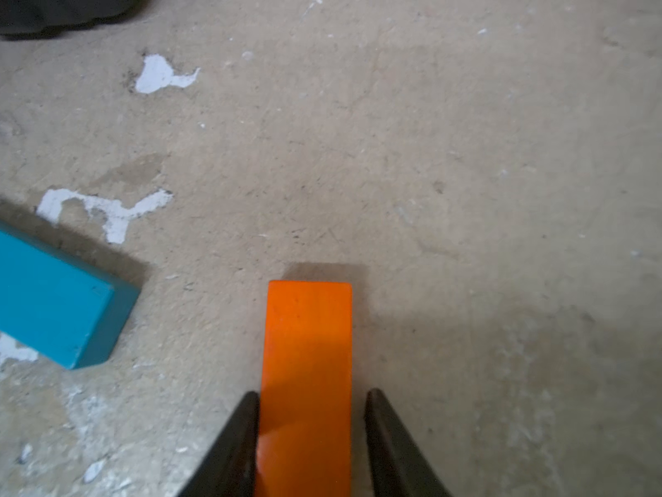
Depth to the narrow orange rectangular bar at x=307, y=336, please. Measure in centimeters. Roughly 9 cm.
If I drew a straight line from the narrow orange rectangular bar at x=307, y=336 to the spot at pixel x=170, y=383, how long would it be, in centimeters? approx 6 cm
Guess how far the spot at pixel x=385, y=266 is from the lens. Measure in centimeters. The camera is 11 cm from the spot at pixel x=385, y=266.
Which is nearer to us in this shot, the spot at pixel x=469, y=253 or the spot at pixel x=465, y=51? The spot at pixel x=469, y=253 is nearer the lens.
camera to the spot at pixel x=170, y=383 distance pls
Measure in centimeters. Depth: 10 cm.
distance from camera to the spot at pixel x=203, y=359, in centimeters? I'd say 10 cm.
